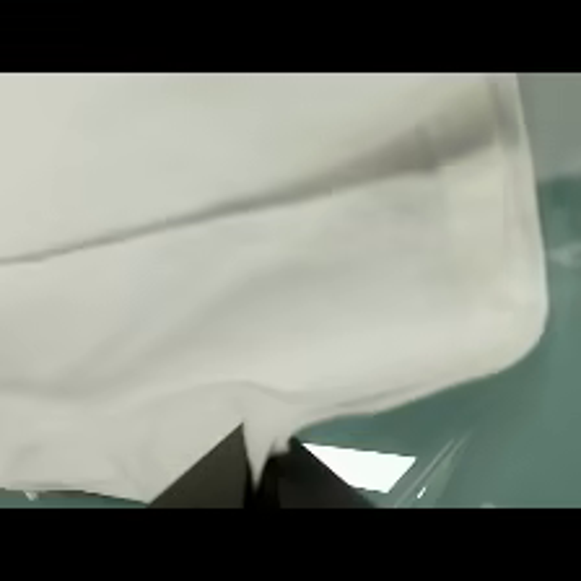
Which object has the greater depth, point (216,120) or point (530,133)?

Point (216,120)

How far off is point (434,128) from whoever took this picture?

0.192 metres

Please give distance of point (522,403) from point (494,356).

0.019 metres

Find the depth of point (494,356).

0.210 metres

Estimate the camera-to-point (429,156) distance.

0.198 metres

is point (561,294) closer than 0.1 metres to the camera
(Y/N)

N

